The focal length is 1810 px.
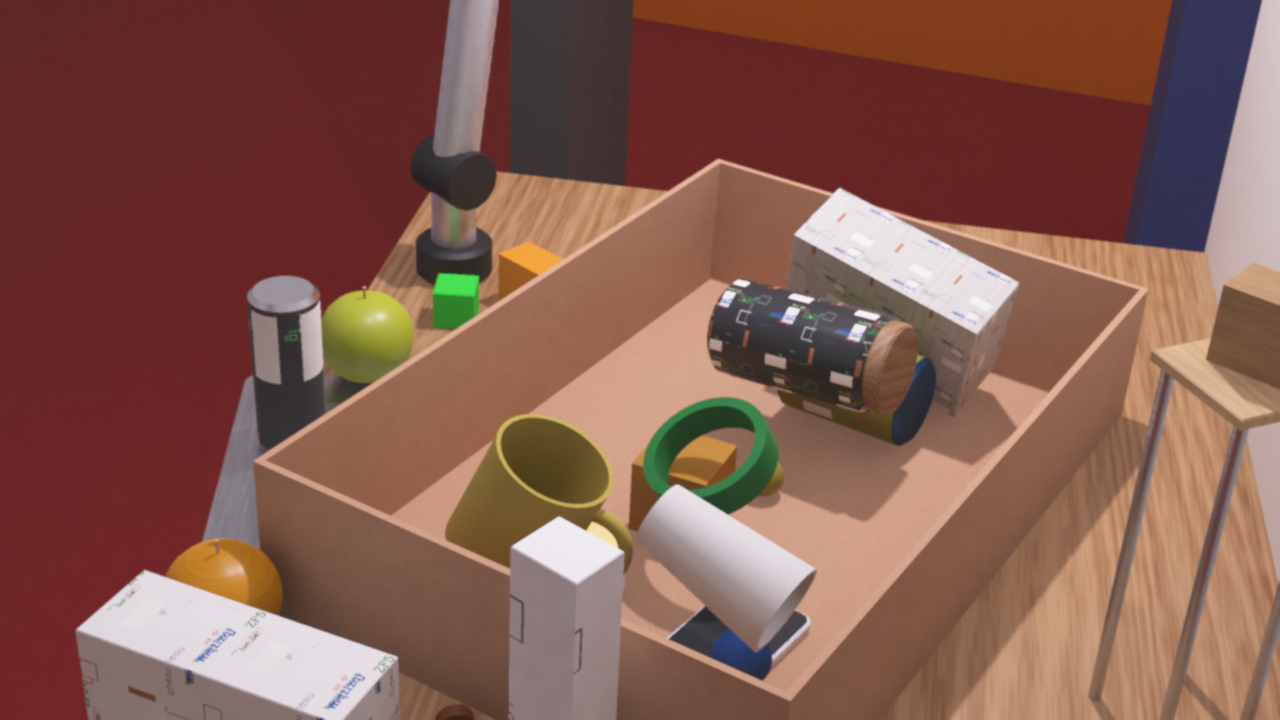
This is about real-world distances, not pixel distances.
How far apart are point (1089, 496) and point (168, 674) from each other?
2.341 feet

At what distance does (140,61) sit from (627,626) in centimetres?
340.7

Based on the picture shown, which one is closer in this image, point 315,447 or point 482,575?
point 482,575

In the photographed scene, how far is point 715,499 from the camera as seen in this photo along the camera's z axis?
1.234 m

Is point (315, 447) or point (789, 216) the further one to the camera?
point (789, 216)

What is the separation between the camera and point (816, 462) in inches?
56.13

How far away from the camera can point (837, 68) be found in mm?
4316

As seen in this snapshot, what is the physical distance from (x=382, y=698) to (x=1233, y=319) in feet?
1.792

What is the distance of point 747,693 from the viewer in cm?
102.5

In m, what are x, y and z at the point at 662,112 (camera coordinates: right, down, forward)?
(0.050, -0.551, 4.041)

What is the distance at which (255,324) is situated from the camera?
1.349 m

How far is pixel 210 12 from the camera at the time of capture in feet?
14.594

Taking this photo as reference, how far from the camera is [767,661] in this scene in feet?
3.818

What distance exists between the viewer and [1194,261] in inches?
69.38

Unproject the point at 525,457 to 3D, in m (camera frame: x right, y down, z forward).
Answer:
(-0.077, 0.066, 1.224)

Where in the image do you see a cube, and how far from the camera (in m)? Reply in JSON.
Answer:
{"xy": [455, 300], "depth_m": 1.569}

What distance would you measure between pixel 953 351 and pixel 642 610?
350mm

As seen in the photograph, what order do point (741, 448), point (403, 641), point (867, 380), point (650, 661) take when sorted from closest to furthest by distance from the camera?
point (650, 661)
point (403, 641)
point (867, 380)
point (741, 448)

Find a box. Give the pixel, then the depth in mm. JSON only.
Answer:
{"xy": [907, 288], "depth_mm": 1428}
